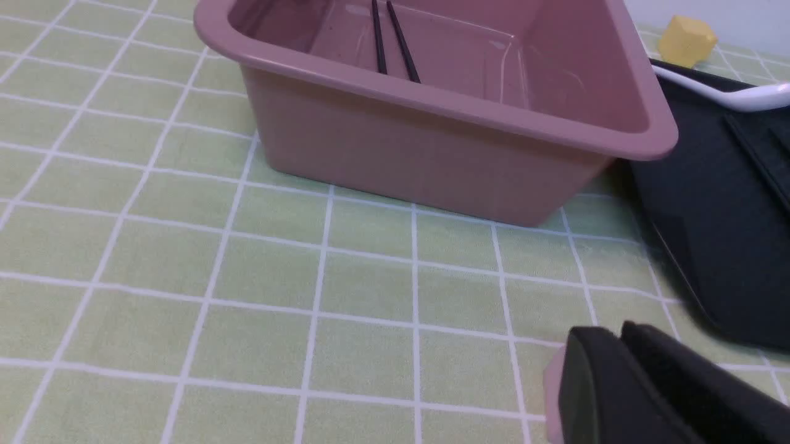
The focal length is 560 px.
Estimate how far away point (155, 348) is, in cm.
22.4
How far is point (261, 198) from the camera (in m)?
0.29
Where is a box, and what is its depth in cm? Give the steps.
Pixel: (432, 135)
Edges: (253, 113), (670, 113)
Span in pixels = 670 − 253 = 417 px
Physical span ≈ 20.2 cm
Depth = focal length × physical span / span in pixels = 560 × 20.2 / 417 = 27.1 cm
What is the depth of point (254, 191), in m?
0.30
